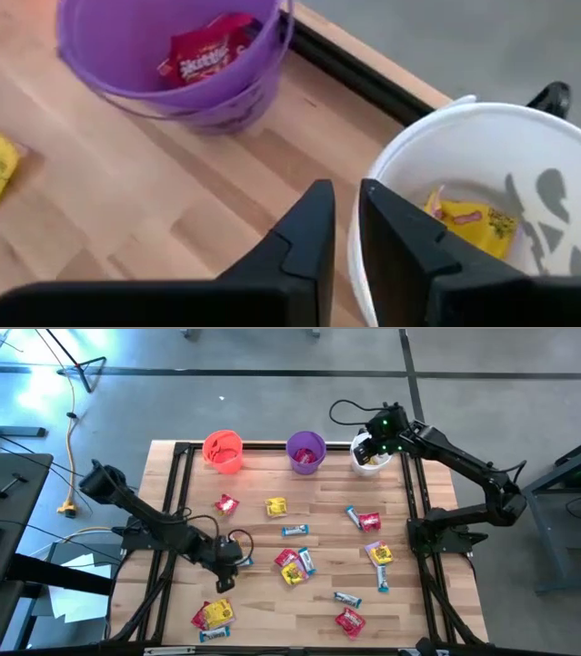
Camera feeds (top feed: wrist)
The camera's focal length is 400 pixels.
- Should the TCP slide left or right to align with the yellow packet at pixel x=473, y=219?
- Right!
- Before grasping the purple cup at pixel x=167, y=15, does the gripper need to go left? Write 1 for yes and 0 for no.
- 1
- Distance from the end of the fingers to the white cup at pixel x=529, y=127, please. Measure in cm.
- roughly 15.2 cm
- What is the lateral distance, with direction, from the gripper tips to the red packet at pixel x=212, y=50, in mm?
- Approximately 96 mm to the left.
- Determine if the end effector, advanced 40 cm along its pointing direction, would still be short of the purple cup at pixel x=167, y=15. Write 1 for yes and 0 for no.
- 0
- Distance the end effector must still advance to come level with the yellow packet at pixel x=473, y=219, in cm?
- Still 14.8 cm.
